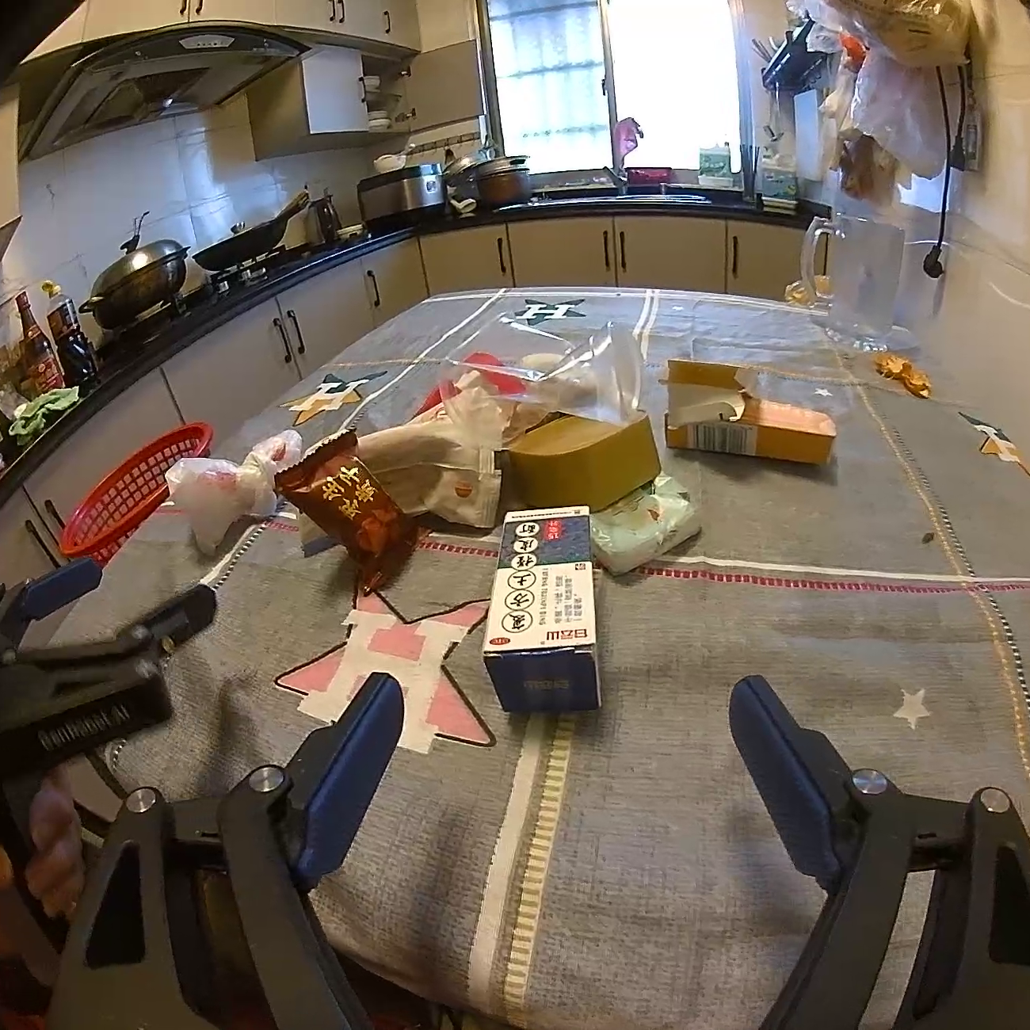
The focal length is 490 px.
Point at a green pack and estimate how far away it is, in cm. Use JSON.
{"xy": [645, 522], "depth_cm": 21.9}
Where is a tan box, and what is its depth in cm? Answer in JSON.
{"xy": [587, 464], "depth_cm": 21.6}
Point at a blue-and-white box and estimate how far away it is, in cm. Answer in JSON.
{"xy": [546, 606], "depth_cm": 15.6}
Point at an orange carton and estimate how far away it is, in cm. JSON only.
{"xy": [748, 419], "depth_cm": 26.5}
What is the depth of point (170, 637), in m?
0.13
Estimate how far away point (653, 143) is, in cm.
148.5
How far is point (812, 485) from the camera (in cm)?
25.8
